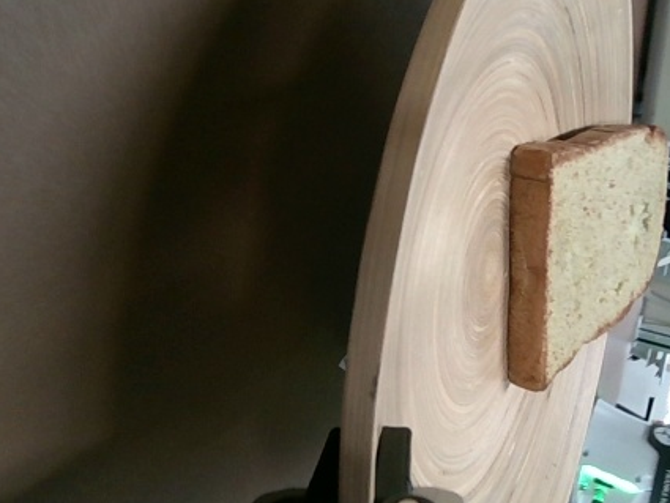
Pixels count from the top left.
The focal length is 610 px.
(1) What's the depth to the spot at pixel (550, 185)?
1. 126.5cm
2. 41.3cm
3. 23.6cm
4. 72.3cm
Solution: 3.
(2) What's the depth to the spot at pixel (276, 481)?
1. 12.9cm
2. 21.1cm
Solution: 2.
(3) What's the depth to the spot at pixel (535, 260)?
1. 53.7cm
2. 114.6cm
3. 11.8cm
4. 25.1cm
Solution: 4.
